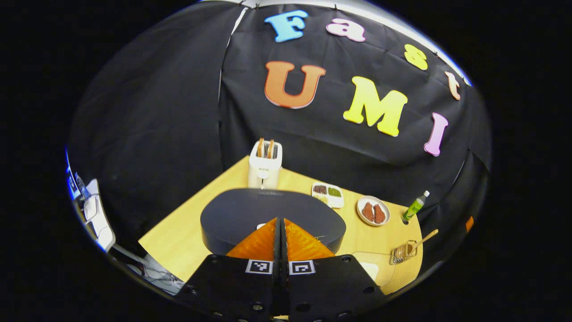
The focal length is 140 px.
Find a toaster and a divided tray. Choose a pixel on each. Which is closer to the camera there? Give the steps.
Toaster: at (264, 166), depth ≈ 48.4 cm
Divided tray: at (327, 194), depth ≈ 62.7 cm
Compare the depths: 48.4 < 62.7
Answer: toaster
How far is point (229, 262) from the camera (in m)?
0.060
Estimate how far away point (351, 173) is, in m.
0.793
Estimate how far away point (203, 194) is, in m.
0.492
